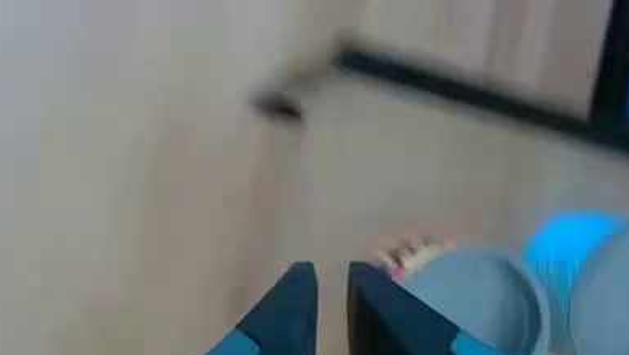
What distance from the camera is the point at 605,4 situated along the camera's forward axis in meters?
0.40

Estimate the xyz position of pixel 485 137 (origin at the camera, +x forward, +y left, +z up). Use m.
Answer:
(0.210, -0.066, 0.015)

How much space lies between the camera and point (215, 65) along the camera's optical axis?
0.32m

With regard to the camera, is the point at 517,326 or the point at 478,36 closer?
the point at 517,326

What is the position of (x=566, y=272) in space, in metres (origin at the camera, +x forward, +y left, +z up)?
(0.194, -0.090, -0.034)

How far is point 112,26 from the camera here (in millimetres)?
305

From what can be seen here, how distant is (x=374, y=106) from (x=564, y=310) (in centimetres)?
9.9

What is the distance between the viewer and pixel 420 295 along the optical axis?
0.573 feet

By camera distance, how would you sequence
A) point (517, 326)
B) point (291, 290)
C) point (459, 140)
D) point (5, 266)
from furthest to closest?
1. point (5, 266)
2. point (459, 140)
3. point (517, 326)
4. point (291, 290)

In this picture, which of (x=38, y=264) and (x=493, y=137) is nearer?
(x=493, y=137)

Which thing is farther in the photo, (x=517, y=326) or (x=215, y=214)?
(x=215, y=214)

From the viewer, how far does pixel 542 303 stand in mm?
187

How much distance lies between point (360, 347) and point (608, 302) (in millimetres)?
143

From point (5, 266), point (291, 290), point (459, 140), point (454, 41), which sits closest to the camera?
point (291, 290)

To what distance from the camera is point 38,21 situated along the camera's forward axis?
0.962 ft

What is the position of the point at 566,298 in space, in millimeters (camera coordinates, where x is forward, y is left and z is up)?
(191, -89, -43)

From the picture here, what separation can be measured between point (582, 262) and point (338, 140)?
96 mm

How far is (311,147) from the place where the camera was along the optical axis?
190 millimetres

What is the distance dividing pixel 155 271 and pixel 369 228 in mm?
176

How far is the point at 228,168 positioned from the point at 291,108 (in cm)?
5.6

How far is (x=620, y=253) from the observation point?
0.638 feet

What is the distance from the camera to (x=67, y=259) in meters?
0.31

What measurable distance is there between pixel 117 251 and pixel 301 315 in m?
0.27
